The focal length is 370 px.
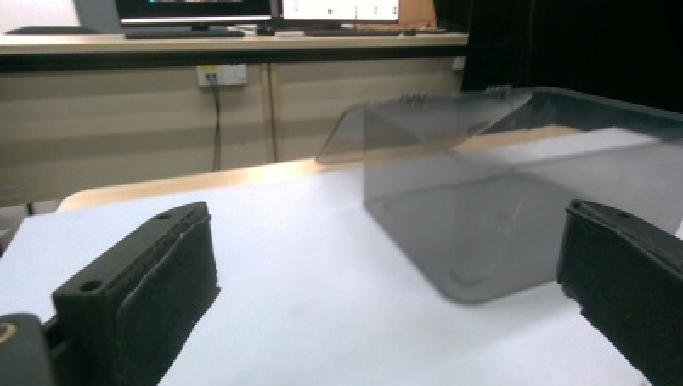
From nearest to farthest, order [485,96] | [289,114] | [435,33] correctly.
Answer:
[485,96]
[289,114]
[435,33]

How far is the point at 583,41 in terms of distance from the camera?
4.132 ft

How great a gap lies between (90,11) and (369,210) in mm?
2665

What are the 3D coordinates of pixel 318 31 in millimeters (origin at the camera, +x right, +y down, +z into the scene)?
(-102, -727, 1658)

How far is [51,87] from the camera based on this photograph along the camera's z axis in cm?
116.4

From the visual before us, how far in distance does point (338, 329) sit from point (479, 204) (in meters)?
0.11

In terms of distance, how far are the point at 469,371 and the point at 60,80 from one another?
4.683 feet

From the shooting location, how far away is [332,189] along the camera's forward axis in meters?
0.39

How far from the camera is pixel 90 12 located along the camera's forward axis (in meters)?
2.22

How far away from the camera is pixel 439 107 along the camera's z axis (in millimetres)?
362

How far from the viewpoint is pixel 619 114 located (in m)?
0.31

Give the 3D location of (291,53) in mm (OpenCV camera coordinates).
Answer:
(-145, -406, 1075)

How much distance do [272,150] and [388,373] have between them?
143.4 centimetres

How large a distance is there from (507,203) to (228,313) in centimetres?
18.1

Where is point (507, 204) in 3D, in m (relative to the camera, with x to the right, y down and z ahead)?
(0.094, 0.007, 0.206)

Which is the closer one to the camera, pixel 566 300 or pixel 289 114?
pixel 566 300

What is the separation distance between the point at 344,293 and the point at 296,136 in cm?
140.0

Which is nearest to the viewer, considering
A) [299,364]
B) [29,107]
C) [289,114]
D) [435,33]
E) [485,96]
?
[299,364]

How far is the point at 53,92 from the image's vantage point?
1.17 m

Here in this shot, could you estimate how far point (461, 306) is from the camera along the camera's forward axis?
0.777 feet

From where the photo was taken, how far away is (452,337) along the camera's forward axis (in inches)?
8.46

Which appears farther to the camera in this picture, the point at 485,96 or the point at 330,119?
the point at 330,119

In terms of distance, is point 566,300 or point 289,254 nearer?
point 566,300
